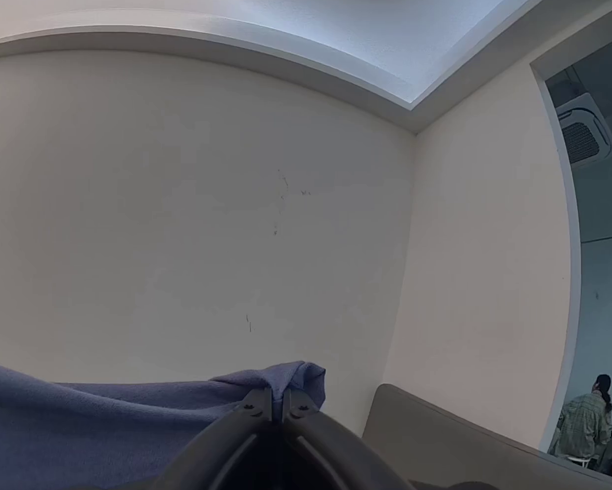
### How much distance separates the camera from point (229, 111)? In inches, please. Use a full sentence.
In this image, the depth of point (229, 111) is roughly 48.2 inches.

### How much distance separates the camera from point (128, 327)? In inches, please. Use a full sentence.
In this image, the depth of point (128, 327) is roughly 36.5 inches.

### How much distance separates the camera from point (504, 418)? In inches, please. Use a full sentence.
In this image, the depth of point (504, 418) is roughly 23.0 inches.

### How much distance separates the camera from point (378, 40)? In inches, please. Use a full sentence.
In this image, the depth of point (378, 40) is roughly 53.1 inches.

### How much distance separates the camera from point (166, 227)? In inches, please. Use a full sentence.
In this image, the depth of point (166, 227) is roughly 41.2 inches.

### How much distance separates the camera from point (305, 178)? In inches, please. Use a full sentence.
In this image, the depth of point (305, 178) is roughly 50.4 inches.

